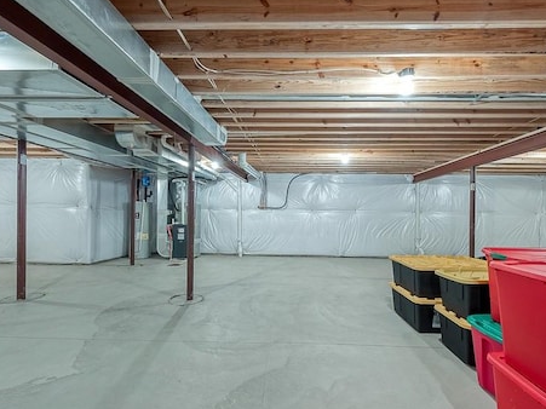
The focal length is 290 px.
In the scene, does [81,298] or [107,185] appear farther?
[107,185]

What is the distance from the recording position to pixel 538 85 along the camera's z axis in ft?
7.47

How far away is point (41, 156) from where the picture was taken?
20.4 ft

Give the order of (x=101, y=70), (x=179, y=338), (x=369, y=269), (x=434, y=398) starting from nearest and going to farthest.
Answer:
(x=434, y=398)
(x=101, y=70)
(x=179, y=338)
(x=369, y=269)

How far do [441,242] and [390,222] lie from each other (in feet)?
4.18

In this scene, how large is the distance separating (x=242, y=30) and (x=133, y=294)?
320cm

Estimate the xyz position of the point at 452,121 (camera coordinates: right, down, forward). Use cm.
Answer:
(201, -92, 318)

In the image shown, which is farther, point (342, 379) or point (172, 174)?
point (172, 174)

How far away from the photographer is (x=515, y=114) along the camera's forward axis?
9.47 ft

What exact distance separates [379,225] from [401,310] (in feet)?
14.0

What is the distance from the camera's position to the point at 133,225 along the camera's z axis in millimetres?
6193

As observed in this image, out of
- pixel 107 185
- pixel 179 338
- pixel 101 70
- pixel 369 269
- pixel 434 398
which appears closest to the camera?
pixel 434 398

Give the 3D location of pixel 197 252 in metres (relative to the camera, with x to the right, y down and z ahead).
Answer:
(-1.74, 1.15, 6.97)

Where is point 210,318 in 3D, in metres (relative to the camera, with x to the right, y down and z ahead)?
(-0.59, 1.10, 2.78)

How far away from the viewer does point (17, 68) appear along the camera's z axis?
72.2 inches

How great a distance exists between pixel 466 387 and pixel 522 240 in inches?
266

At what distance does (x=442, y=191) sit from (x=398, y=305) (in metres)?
4.93

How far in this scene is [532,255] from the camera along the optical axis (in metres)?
1.35

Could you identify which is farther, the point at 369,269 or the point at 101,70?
the point at 369,269

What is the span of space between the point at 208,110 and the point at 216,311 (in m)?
2.10

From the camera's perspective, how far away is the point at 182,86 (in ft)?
7.48

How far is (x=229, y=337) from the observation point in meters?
2.36

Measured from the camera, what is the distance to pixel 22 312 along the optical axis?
3039 millimetres
